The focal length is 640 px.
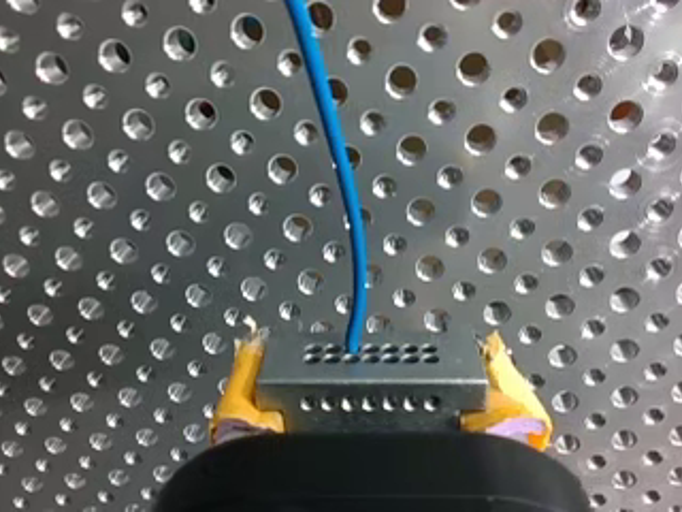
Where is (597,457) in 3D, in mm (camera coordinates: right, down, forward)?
(98, 77, 240)

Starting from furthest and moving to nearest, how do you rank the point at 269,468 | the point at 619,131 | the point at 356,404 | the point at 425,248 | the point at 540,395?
the point at 540,395
the point at 425,248
the point at 619,131
the point at 356,404
the point at 269,468

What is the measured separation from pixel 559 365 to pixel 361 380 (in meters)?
0.13

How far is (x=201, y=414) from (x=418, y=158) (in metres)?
0.13

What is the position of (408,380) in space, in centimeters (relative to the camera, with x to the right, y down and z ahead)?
(1.2, 2.2, 11.2)

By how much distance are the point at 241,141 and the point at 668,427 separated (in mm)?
178

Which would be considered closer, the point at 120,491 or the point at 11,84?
the point at 11,84

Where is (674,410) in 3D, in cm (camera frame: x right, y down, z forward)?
(11.8, 5.5, 22.3)

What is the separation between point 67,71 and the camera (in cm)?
19.3

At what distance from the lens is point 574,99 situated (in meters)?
0.18

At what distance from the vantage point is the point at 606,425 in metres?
0.23

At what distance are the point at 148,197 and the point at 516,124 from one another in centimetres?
11.6

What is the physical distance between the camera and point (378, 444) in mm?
83

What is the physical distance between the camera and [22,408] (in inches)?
10.09

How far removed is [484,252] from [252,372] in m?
0.11

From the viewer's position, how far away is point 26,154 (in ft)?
0.68

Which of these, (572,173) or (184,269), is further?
(184,269)

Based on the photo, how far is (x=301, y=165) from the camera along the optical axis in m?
0.20

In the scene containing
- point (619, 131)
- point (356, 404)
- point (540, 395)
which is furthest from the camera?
point (540, 395)

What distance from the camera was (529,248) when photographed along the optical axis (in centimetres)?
20.1

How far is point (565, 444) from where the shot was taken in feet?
0.78

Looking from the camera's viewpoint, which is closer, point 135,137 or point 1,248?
point 135,137

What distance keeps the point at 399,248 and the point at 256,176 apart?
51mm
